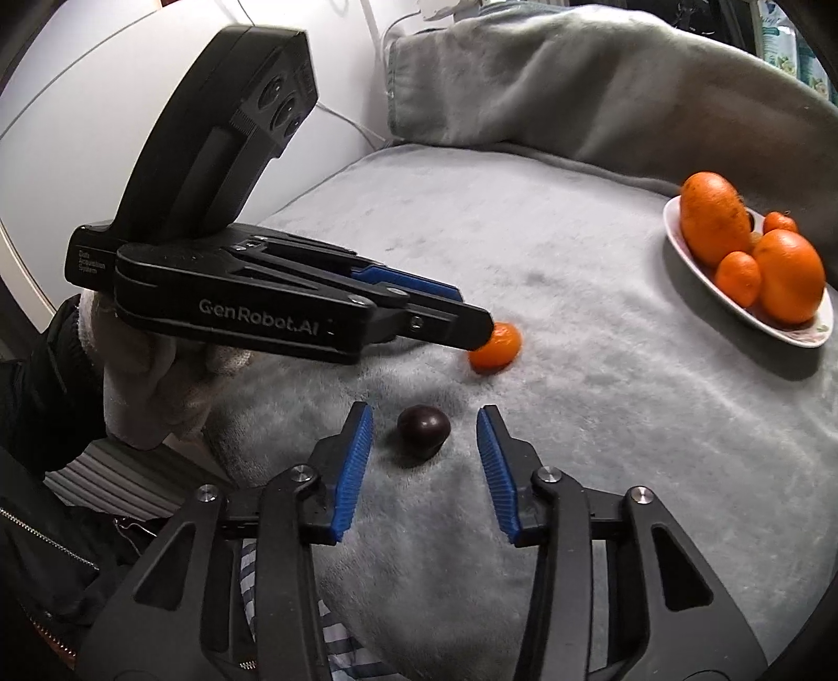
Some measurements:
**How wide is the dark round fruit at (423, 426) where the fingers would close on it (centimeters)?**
about 2.2 centimeters

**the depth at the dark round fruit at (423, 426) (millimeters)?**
about 132 millimeters

